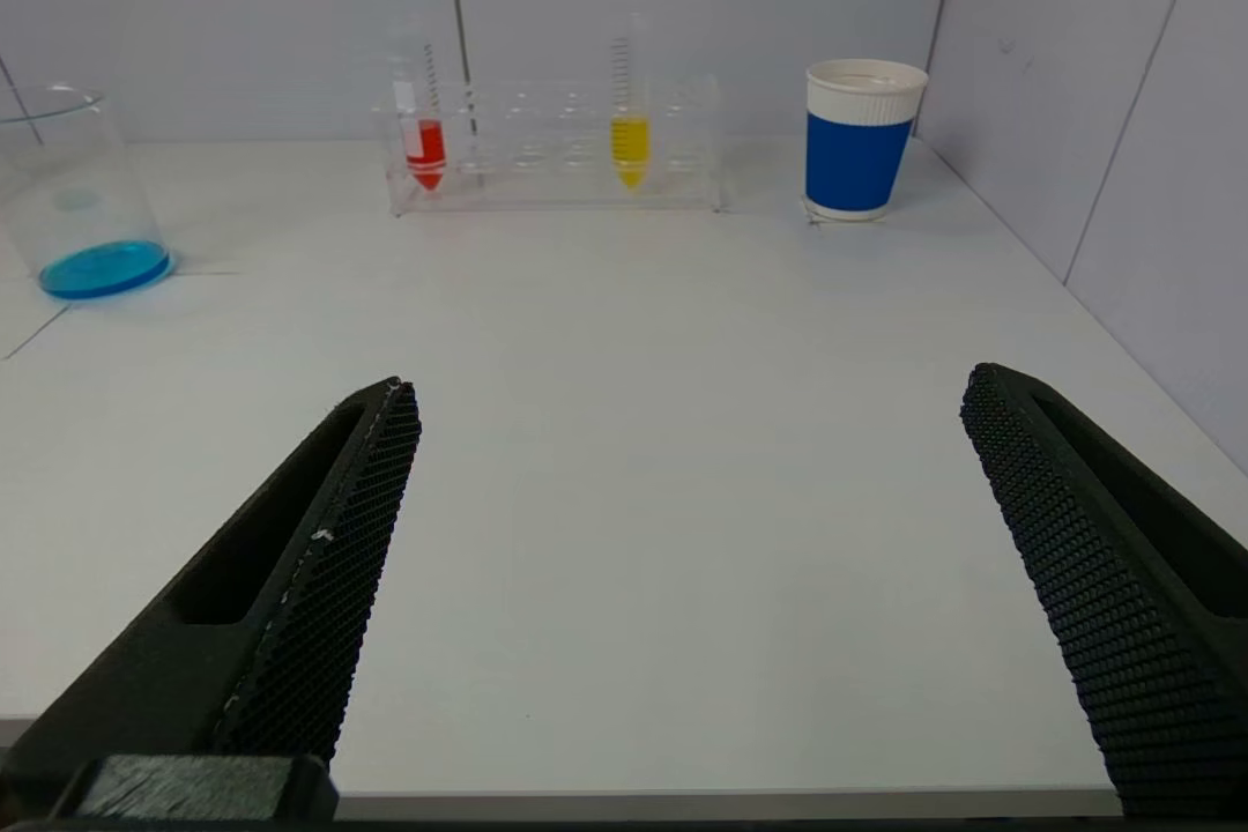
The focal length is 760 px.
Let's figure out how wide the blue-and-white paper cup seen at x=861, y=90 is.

roughly 2.5 in

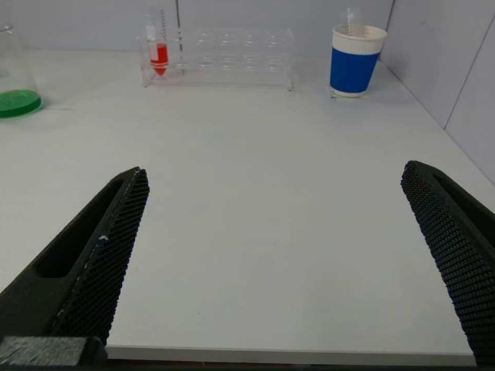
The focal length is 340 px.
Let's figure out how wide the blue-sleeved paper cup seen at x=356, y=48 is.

roughly 2.5 in

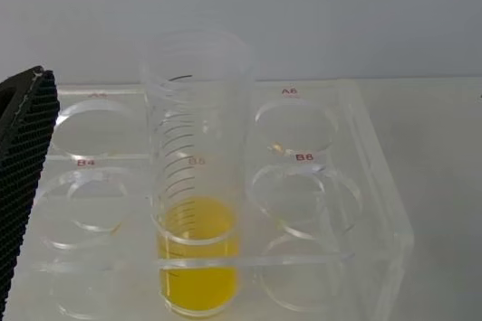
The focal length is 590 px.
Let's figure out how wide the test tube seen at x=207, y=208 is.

roughly 1.2 in

